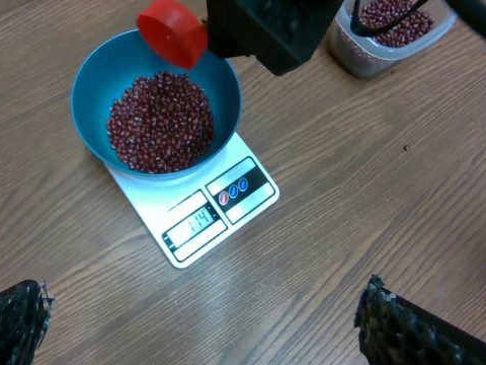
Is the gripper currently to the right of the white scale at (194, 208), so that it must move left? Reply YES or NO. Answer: YES
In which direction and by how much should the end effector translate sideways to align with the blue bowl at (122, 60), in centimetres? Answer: 9 centimetres to the left
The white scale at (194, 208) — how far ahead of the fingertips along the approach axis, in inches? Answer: approx. 10 inches
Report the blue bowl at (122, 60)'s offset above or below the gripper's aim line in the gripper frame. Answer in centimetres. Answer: 4 centimetres up
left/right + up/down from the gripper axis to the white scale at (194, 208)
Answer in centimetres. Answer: 1 centimetre to the left; 12 centimetres down
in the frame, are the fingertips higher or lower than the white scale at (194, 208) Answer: lower
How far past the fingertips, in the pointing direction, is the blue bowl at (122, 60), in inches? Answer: approx. 12 inches
